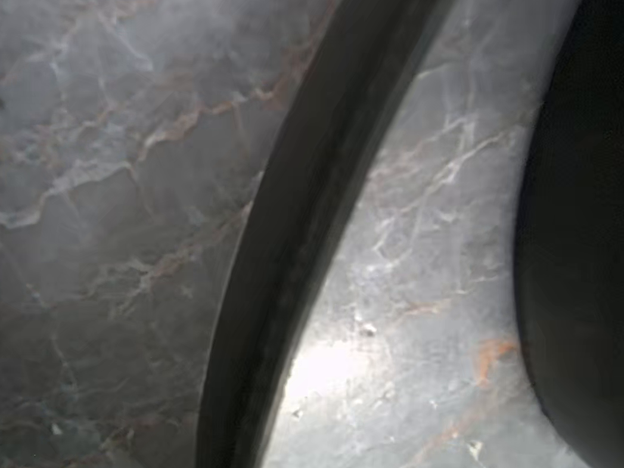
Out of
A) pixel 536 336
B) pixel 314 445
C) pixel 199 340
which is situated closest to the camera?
pixel 199 340

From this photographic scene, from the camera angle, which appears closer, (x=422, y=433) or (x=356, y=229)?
(x=356, y=229)

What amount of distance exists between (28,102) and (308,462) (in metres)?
0.104

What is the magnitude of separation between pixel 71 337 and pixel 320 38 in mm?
79

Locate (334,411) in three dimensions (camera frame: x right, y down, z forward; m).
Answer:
(0.005, 0.045, 0.109)

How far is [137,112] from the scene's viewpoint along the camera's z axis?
7.5cm

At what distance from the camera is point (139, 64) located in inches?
2.91

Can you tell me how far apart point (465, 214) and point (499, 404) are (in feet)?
0.198

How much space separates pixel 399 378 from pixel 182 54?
0.094m

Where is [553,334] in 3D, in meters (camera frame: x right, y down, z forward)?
(0.062, 0.027, 0.127)

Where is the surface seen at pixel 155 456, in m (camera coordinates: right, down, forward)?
(-0.037, 0.050, 0.085)

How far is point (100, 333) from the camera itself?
76 mm

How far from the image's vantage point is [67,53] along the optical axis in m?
0.067

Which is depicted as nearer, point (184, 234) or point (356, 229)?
point (184, 234)

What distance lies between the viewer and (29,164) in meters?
0.066

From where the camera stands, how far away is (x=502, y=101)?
118 mm

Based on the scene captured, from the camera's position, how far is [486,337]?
0.427 ft

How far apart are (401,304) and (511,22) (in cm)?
6.7

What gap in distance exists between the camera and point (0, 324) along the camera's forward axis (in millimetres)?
66

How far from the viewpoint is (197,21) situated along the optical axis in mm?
79

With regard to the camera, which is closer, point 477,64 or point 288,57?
point 288,57

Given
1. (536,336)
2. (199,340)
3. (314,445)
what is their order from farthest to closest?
1. (536,336)
2. (314,445)
3. (199,340)
